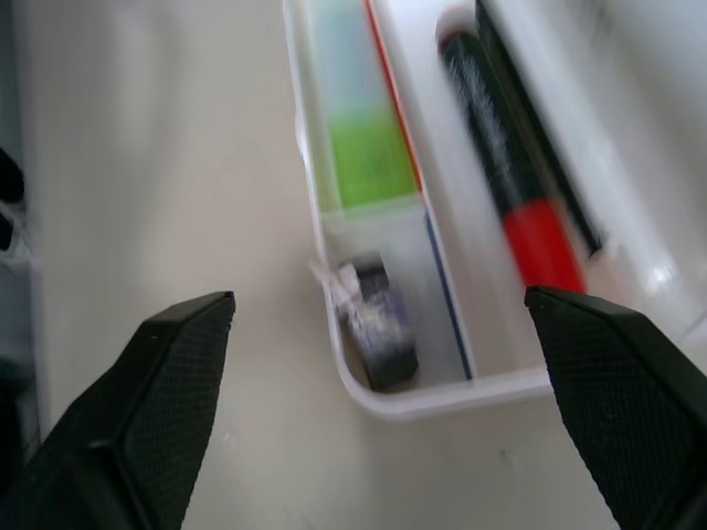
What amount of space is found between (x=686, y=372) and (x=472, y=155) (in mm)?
126

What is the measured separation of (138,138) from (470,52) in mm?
153

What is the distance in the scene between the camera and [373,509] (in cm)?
12.9

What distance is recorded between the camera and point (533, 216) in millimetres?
137

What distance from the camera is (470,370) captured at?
135 millimetres

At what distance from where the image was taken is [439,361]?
0.459 ft

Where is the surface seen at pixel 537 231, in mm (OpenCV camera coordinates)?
(59, -10, 135)

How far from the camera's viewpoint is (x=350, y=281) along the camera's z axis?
13.4 centimetres

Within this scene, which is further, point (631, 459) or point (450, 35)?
point (450, 35)

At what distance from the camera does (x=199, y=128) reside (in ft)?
0.666

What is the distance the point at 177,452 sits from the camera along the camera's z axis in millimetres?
68

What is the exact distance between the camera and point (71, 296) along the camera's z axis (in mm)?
177

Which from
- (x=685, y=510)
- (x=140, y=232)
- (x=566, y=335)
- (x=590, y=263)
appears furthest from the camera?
(x=140, y=232)

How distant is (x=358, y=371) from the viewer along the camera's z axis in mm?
136

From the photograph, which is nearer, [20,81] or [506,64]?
[506,64]

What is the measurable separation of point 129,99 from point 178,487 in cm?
20.8

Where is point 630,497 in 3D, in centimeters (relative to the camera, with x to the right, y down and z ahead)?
(4.3, 3.6, 6.6)

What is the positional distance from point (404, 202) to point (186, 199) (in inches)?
3.80

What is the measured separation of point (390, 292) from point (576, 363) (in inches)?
2.41

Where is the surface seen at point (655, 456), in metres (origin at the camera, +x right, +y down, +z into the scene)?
(0.044, 0.027, 0.061)

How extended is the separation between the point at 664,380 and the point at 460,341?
8.0 cm

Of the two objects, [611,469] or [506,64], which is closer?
[611,469]

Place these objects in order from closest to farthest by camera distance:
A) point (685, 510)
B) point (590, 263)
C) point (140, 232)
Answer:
1. point (685, 510)
2. point (590, 263)
3. point (140, 232)
